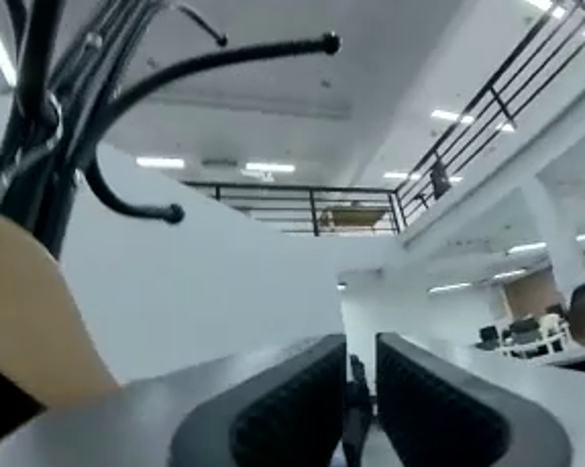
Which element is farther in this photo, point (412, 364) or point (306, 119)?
point (306, 119)

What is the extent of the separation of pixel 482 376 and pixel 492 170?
3.61 metres

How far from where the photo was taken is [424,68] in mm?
4212

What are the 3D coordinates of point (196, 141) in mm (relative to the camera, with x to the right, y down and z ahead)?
(-2034, -1850, 6234)

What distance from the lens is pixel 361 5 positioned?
3.56 meters

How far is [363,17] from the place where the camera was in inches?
147.03

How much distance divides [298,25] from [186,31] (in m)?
1.75

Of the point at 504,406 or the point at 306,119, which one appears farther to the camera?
the point at 306,119

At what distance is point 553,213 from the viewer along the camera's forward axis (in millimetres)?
2299

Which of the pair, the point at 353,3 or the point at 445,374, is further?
the point at 353,3

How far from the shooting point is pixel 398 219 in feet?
16.34

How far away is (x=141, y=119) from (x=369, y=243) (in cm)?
486.1

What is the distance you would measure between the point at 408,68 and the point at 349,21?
1.36 m

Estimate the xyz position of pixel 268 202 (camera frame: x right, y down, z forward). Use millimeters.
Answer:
(-383, -466, 4778)

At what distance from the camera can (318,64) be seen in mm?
4608

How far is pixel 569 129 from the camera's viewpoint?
2006 millimetres

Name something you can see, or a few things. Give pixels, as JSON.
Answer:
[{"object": "rack", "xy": [49, 76]}]

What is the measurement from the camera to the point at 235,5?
3.79 meters
